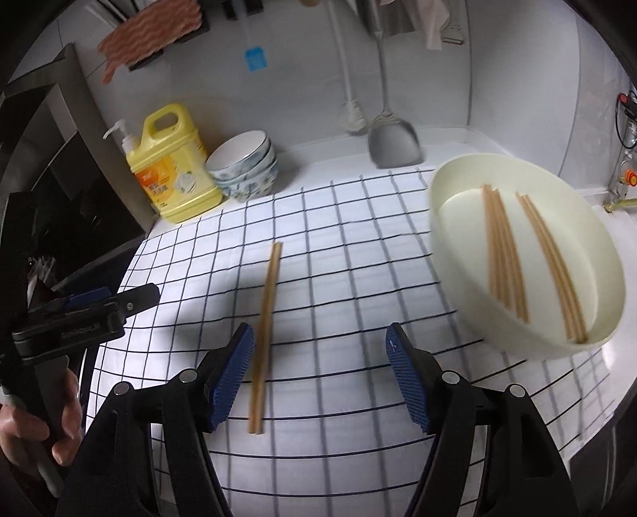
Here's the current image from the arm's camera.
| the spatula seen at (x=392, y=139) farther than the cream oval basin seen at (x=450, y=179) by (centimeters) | 8 |
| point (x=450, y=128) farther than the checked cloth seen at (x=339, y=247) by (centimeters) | 11 |
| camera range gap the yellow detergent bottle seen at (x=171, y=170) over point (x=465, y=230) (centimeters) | 8 |
